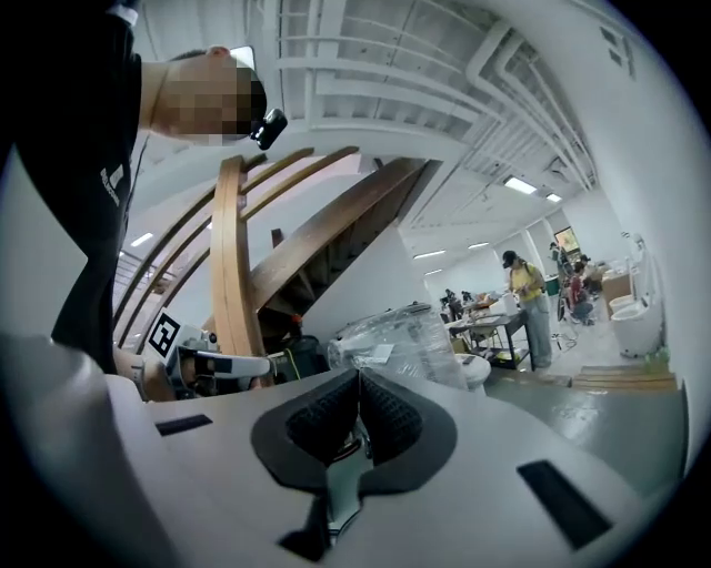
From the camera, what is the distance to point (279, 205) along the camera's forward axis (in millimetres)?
2420

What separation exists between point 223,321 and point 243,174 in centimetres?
100.8

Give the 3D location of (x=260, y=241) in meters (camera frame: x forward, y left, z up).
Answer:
(2.222, 1.442, 0.678)

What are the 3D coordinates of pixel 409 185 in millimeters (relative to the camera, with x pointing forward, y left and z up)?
(1914, -650, 1303)

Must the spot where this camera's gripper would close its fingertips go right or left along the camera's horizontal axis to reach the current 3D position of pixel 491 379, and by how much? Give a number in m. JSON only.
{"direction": "right", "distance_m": 1.622}

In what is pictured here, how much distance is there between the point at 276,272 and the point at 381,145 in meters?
1.321

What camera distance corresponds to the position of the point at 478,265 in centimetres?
465.9

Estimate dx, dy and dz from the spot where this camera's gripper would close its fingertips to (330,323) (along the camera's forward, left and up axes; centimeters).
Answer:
(204.7, 36.0, -42.1)

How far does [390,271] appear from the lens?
8.424 ft

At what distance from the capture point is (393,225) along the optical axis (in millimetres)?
2774

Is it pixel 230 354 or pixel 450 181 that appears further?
pixel 450 181

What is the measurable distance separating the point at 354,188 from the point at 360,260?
1.379 metres

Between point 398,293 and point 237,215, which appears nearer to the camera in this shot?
point 237,215

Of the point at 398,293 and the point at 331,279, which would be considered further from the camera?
the point at 398,293

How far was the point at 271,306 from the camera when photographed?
1.020 m

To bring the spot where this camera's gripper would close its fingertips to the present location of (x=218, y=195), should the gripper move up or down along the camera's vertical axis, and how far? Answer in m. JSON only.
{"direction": "up", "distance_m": 0.614}

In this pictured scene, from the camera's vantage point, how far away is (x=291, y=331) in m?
2.032

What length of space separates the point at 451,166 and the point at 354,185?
1328 mm

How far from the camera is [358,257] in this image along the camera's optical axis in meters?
2.446

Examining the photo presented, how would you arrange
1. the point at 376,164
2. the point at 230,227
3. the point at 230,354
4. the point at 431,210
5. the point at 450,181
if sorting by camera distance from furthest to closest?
the point at 376,164, the point at 431,210, the point at 450,181, the point at 230,227, the point at 230,354

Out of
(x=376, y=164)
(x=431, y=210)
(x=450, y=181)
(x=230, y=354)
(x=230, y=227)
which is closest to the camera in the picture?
(x=230, y=354)

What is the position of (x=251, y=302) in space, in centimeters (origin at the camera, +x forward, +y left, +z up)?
(77.0, 54.4, -7.7)

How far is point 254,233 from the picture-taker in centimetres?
222.2

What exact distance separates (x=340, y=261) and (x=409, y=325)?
134.4cm

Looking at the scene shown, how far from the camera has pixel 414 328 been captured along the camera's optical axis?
93.5 cm

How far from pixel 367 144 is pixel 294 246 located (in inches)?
41.41

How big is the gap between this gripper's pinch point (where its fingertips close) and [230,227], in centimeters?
99.2
